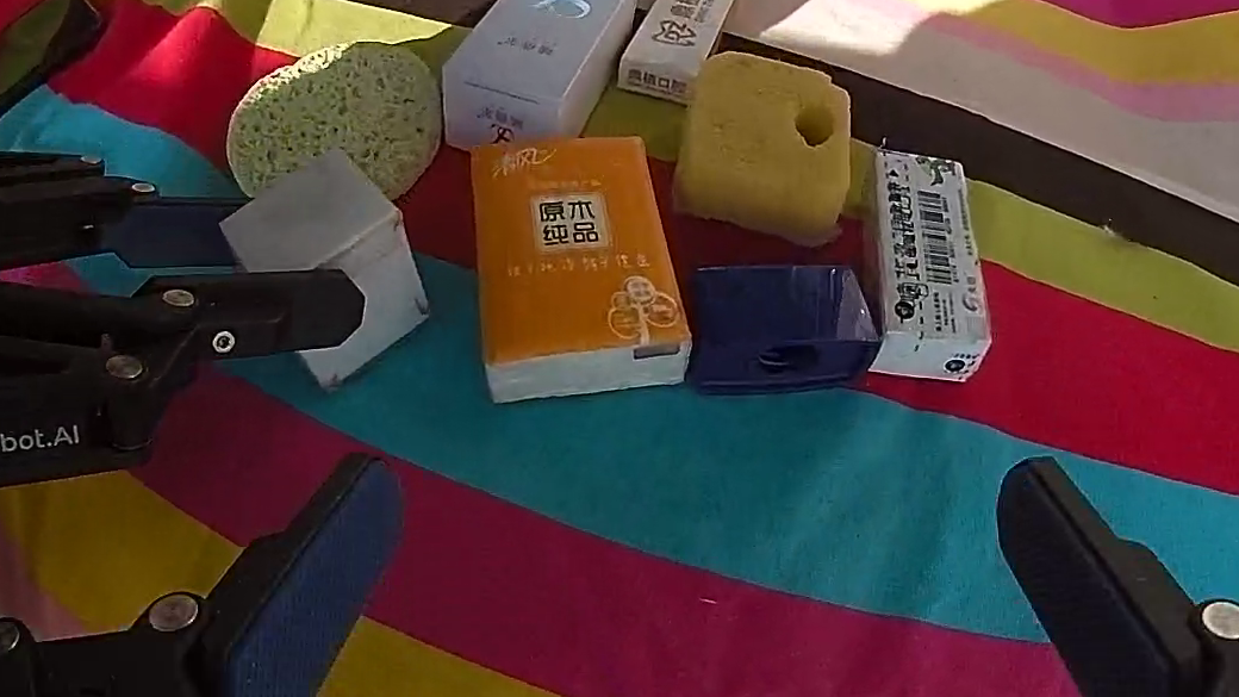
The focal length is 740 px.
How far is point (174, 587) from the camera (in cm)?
13.6
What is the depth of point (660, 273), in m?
0.189
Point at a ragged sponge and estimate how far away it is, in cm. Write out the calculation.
Pixel: (765, 135)
Edges: (685, 126), (848, 167)
Size in the image = √((848 - 685)² + (167 - 126)²) = 168 px
Actual size ≈ 5.1 cm
Depth = focal length × actual size / size in the image = 740 × 5.1 / 168 = 22.5 cm
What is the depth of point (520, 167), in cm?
20.2
